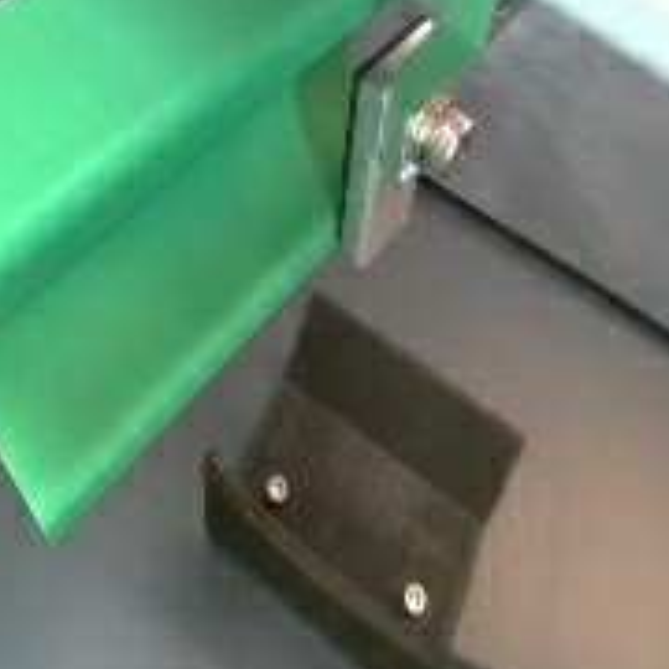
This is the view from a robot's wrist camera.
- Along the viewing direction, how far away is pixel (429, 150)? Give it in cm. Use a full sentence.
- From where the picture was taken, pixel (429, 150) is about 13 cm away.
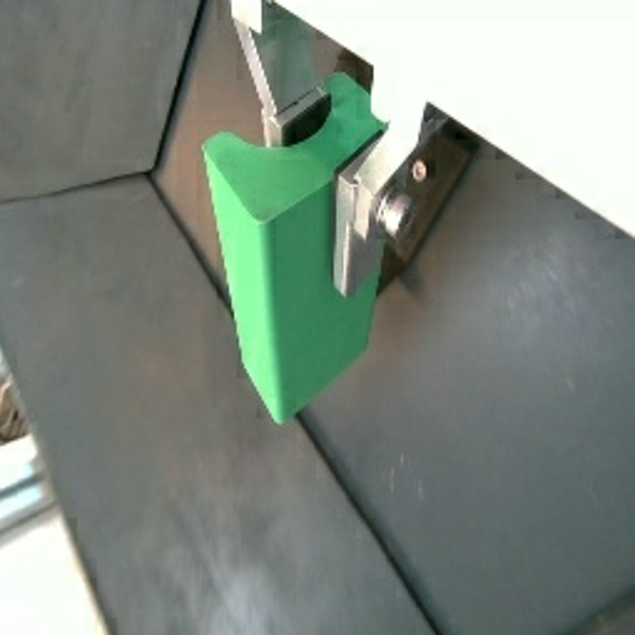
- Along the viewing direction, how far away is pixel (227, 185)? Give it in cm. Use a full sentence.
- From where the picture was taken, pixel (227, 185) is about 12 cm away.
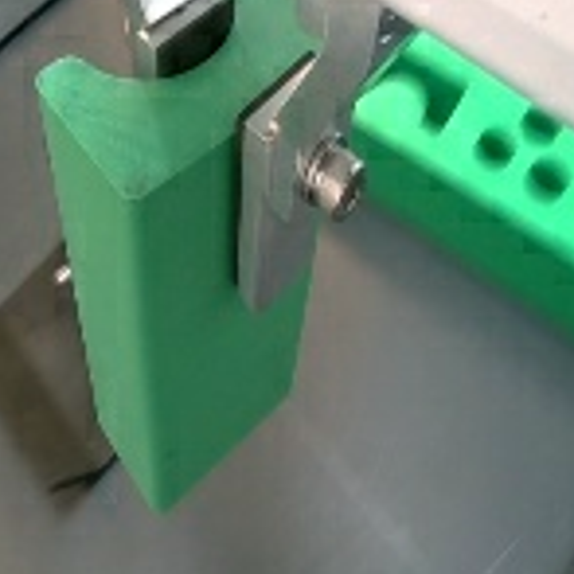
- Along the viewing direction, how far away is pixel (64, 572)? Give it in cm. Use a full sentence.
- From where the picture was taken, pixel (64, 572) is about 33 cm away.
